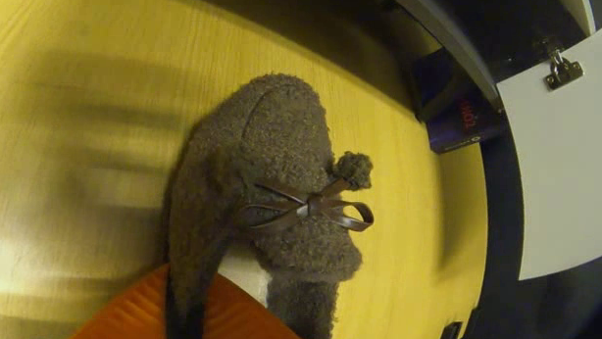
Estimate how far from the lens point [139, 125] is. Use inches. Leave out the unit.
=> 6.4
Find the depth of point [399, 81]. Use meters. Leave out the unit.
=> 0.426
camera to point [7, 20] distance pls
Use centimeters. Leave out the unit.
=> 10.7
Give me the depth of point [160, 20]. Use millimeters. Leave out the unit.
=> 185
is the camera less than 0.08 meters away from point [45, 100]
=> No.
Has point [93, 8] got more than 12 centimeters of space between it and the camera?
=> Yes.
